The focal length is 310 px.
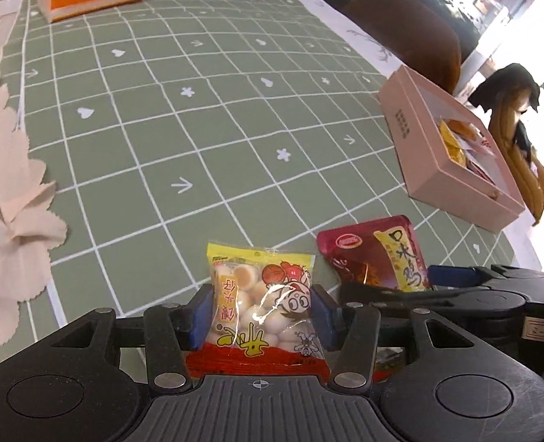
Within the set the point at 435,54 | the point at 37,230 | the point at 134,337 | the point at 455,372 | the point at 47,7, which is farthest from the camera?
the point at 435,54

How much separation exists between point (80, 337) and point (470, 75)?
2528 millimetres

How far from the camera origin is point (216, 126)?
0.856ft

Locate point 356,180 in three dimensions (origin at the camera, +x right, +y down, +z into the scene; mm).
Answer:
(84, -40, 295)

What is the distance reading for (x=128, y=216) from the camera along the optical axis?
0.628 feet

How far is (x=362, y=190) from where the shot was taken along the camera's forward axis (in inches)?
11.45

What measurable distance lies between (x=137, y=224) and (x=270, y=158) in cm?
12.9

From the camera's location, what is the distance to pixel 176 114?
9.90 inches

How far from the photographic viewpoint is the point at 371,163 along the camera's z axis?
12.63 inches

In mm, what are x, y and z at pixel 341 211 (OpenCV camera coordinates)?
(61, -8, 266)

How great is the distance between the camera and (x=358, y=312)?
0.096 meters

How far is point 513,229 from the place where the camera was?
0.413 metres

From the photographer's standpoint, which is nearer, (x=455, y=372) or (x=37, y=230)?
(x=455, y=372)

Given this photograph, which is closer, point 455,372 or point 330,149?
point 455,372

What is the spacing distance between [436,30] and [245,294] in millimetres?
1158

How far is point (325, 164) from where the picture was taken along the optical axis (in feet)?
0.950

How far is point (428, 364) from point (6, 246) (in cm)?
21.9

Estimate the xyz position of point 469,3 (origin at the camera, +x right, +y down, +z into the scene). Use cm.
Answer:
(140.2, -149.8, 137.6)

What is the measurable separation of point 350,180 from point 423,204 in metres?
0.104

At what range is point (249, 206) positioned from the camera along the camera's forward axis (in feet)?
0.761

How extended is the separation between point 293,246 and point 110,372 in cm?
18.1

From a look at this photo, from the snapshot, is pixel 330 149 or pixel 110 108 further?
pixel 330 149

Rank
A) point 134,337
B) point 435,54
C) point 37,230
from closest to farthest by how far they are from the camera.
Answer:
point 134,337 → point 37,230 → point 435,54
